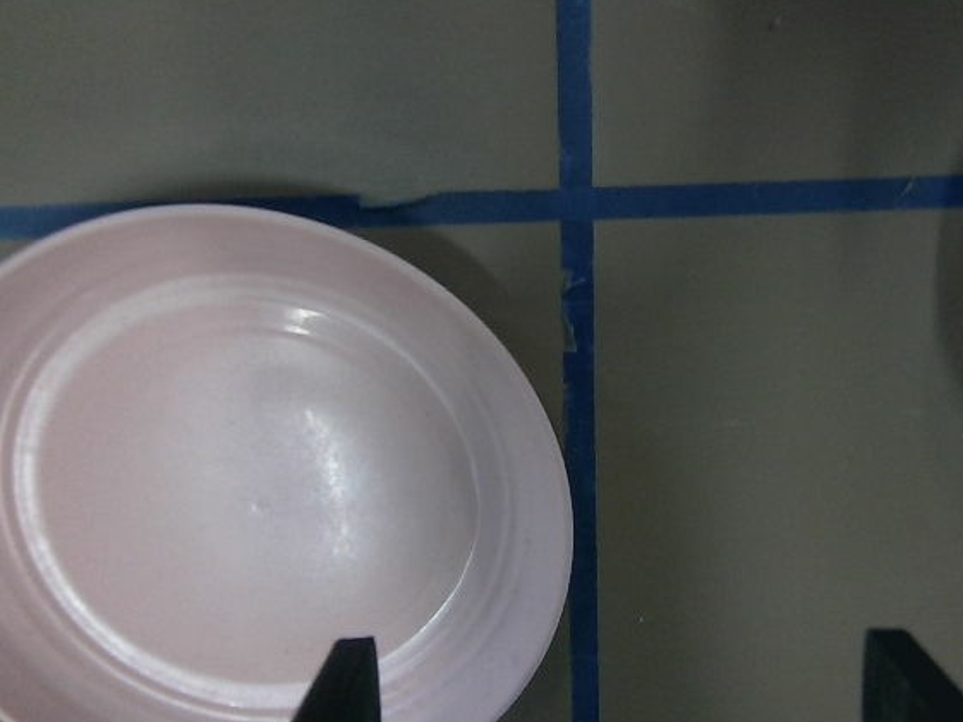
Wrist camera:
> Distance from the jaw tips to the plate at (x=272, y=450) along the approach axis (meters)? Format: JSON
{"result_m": 0.102}
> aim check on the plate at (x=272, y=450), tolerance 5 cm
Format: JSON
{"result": false}
